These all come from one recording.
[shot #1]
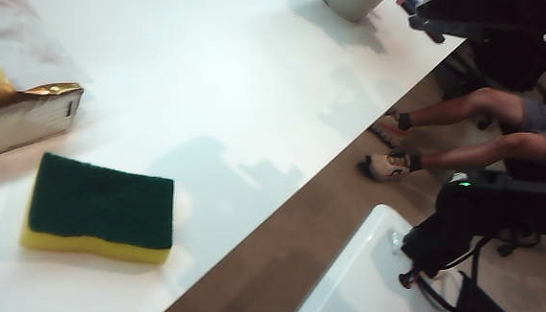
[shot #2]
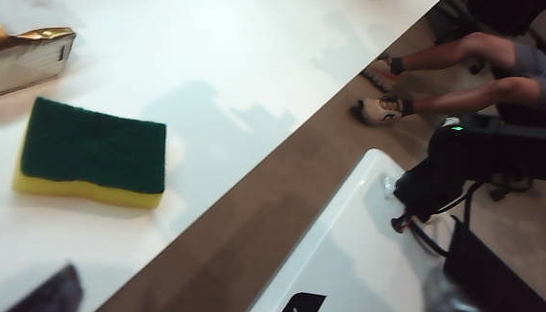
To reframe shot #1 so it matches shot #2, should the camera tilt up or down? down
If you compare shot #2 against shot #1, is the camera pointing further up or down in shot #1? up
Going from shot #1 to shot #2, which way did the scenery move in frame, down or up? up
